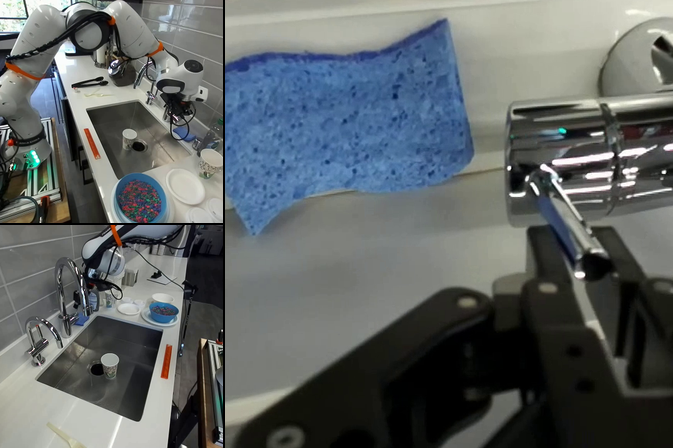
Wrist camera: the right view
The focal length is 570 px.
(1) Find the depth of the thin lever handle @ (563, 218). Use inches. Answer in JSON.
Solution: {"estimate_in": 6.8}
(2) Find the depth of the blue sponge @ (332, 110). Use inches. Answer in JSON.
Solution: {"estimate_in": 8.9}
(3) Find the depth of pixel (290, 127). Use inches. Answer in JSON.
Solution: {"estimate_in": 8.8}
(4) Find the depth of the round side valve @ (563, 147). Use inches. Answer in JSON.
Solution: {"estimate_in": 7.7}
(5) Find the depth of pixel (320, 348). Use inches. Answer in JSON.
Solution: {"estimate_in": 8.6}
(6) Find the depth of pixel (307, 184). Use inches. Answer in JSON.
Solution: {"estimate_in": 9.6}
